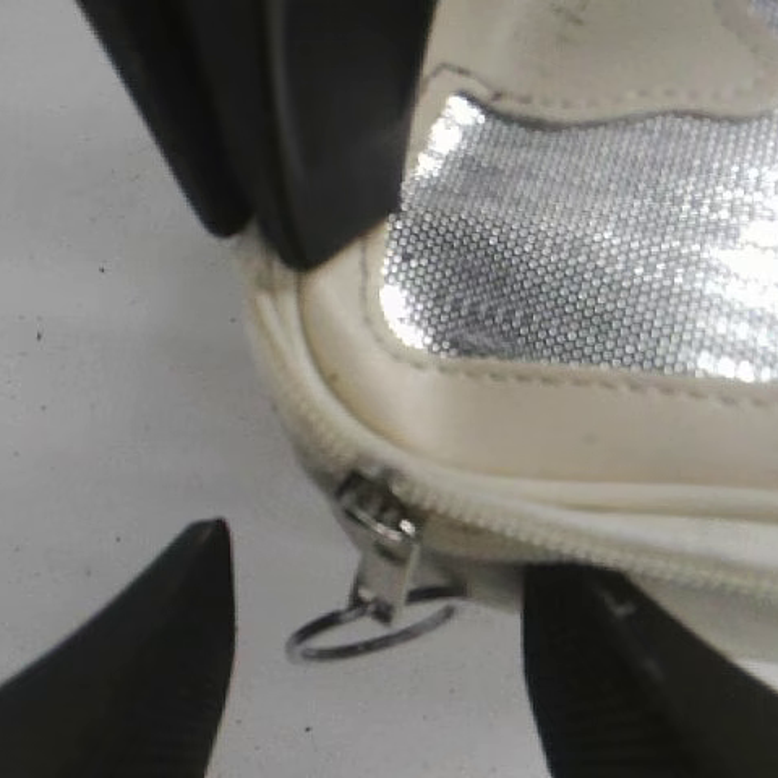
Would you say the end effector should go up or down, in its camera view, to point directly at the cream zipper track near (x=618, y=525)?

The answer is up.

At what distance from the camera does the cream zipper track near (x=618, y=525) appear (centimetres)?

Approximately 9 cm.

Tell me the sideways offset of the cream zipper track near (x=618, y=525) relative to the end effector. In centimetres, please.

About 3 cm right, I think.

